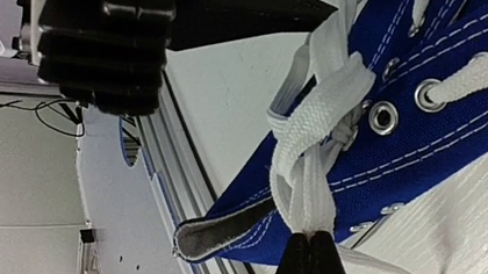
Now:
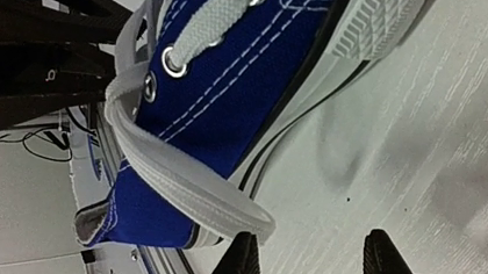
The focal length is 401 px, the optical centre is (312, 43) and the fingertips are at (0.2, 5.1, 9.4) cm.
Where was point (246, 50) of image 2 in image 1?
out of view
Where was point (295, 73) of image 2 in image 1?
out of view
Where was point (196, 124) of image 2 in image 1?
[430, 156]
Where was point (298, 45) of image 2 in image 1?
out of view
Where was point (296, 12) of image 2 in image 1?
out of view
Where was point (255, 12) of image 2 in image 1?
out of view
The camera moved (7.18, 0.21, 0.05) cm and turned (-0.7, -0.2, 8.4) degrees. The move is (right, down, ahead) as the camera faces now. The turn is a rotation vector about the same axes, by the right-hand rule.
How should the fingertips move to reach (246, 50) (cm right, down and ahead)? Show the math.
Match in image 1: out of view, so can't triangulate
Depth by eye ≈ 9.5 cm
Right of the camera = (x - centre x) · depth / focal length = (246 - 312) · 9.5 / 401 = -1.6 cm
Down from the camera = (y - centre y) · depth / focal length = (50 - 43) · 9.5 / 401 = 0.2 cm
From the fingertips = (right, down, depth) - fingertips = (-1.6, 0.2, 9.5) - (0.2, 5.1, 9.4) = (-1.8, -4.9, 0.1) cm
Is that point where the fingertips would close? no
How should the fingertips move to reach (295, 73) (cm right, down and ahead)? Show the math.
Match in image 1: out of view, so can't triangulate
Depth by eye ≈ 10.1 cm
Right of the camera = (x - centre x) · depth / focal length = (295 - 312) · 10.1 / 401 = -0.4 cm
Down from the camera = (y - centre y) · depth / focal length = (73 - 43) · 10.1 / 401 = 0.8 cm
From the fingertips = (right, down, depth) - fingertips = (-0.4, 0.8, 10.1) - (0.2, 5.1, 9.4) = (-0.6, -4.3, 0.7) cm
Is that point where the fingertips would close? no
